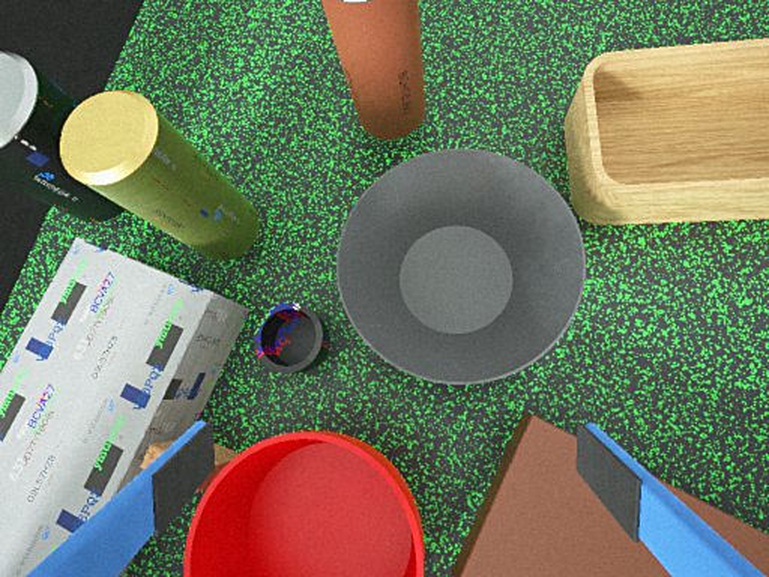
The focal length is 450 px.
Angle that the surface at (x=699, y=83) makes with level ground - 90 degrees
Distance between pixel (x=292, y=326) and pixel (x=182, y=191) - 117 millimetres
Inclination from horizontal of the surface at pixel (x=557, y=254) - 53 degrees
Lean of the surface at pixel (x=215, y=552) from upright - 5 degrees
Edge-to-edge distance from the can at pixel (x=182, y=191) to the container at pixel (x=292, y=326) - 58 millimetres
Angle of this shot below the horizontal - 74 degrees
